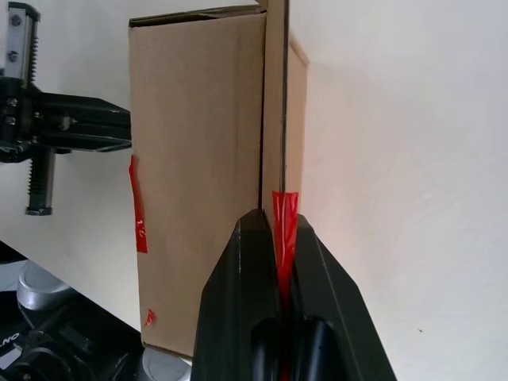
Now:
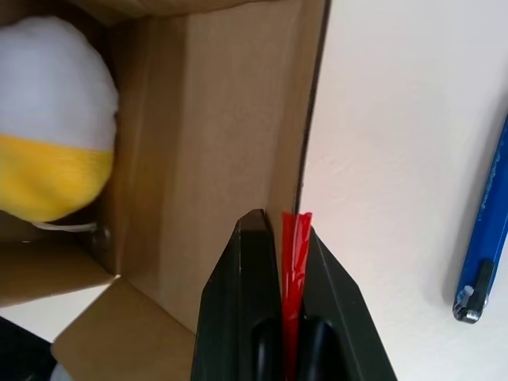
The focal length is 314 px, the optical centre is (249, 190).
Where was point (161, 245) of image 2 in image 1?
hidden
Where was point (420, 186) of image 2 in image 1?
out of view
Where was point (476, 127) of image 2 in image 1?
out of view
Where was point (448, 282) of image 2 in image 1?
out of view
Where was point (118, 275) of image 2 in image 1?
hidden
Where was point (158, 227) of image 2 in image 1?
hidden
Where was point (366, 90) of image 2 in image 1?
[465, 102]
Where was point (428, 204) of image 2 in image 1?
out of view
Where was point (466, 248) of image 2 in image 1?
out of view
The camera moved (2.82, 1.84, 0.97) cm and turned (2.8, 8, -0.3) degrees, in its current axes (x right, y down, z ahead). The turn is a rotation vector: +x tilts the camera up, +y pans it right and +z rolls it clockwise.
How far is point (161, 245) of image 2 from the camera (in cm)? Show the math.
Match in image 1: hidden, so can't triangulate
Depth ≈ 16.0 cm
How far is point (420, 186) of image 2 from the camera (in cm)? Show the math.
Match in image 1: out of view, so can't triangulate
Depth ≈ 17.9 cm
